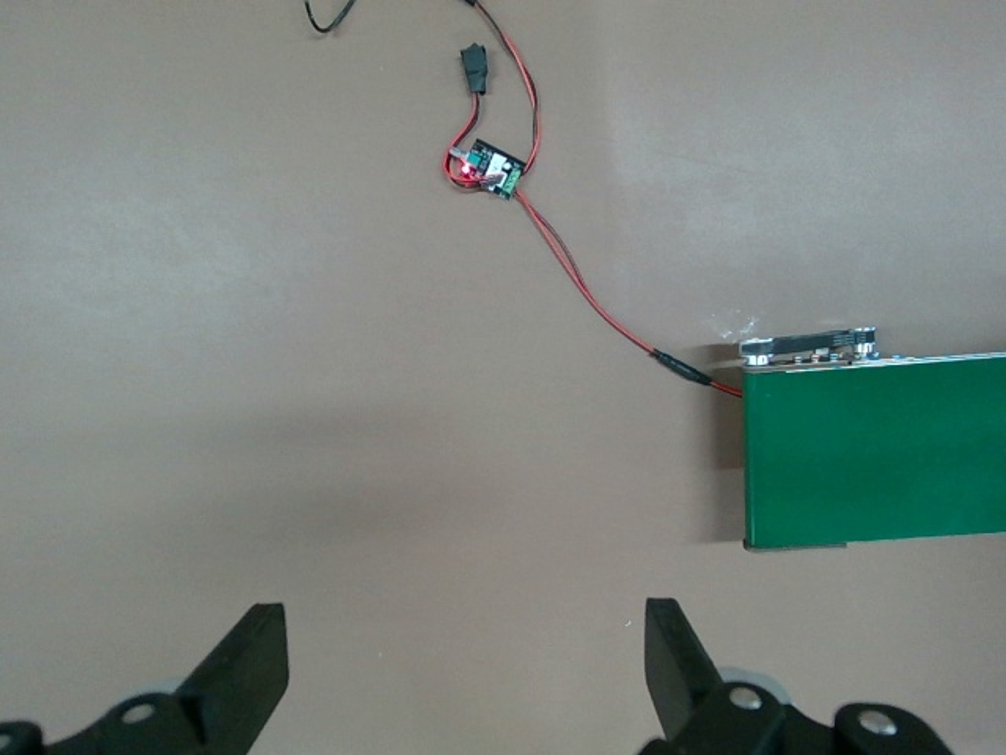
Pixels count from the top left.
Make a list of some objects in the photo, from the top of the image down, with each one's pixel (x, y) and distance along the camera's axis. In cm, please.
1. black wire connector: [473, 57], 51.1 cm
2. small green circuit board: [500, 172], 52.9 cm
3. black wire connector: [678, 367], 55.5 cm
4. green box: [881, 449], 49.0 cm

